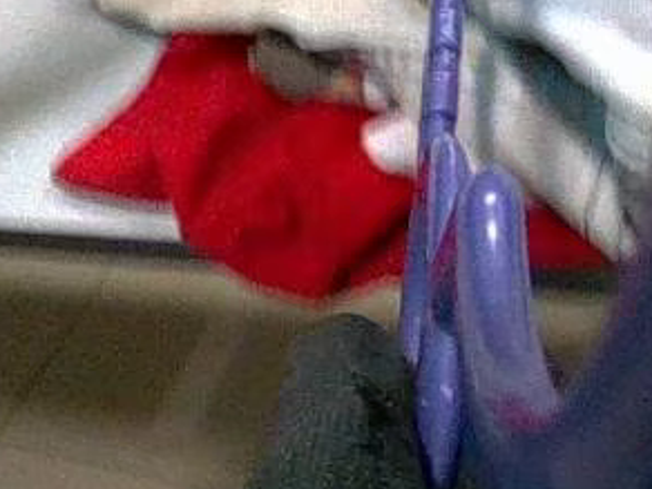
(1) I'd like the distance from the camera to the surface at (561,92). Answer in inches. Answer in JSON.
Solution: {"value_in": 8.3}
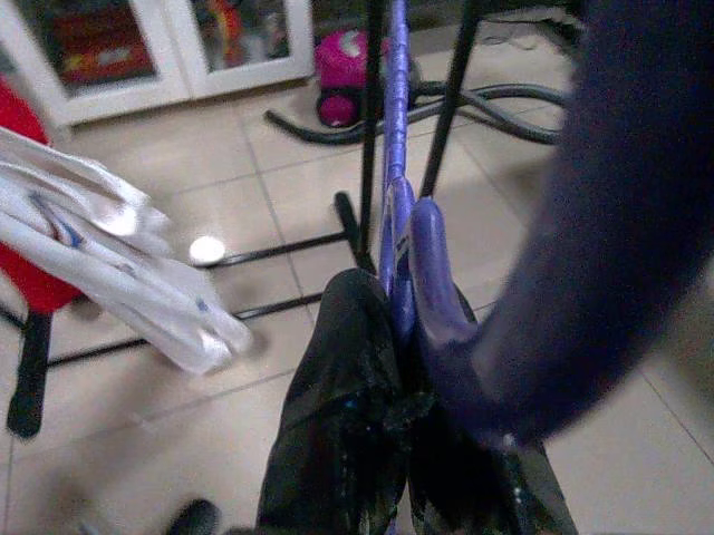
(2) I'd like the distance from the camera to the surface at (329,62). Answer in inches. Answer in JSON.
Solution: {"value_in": 41.7}
